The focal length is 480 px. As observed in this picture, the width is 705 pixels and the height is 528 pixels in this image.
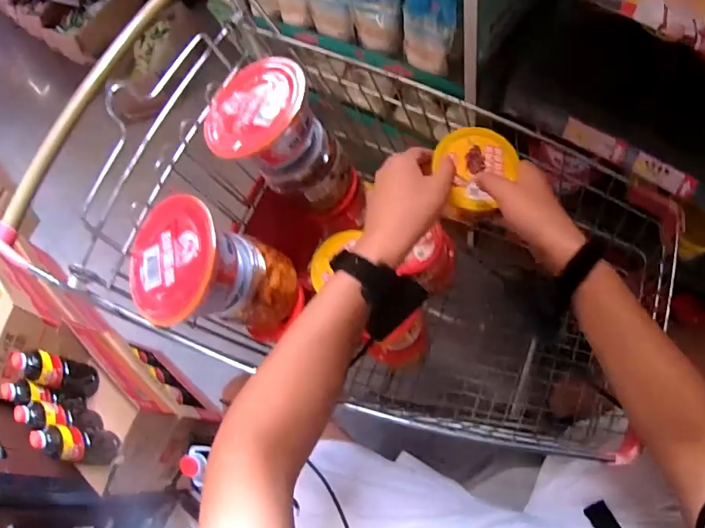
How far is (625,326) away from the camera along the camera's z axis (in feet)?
1.212

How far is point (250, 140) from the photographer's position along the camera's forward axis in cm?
52.3

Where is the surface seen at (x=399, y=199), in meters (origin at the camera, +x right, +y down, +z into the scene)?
(0.044, -0.061, 0.448)

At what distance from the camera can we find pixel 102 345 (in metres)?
1.031

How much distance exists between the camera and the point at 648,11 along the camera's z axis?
14.47 inches

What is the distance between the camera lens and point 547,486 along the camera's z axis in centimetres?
59.1

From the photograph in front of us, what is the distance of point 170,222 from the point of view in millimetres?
503

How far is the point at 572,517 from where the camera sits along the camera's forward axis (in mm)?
515

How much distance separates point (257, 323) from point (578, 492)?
0.484 m

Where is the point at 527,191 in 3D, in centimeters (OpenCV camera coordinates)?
(17.0, -7.1, 43.8)

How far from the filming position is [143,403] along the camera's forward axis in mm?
917

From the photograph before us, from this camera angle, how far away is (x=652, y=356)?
13.99 inches

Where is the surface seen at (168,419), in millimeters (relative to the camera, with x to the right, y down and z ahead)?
(-432, 344, 983)
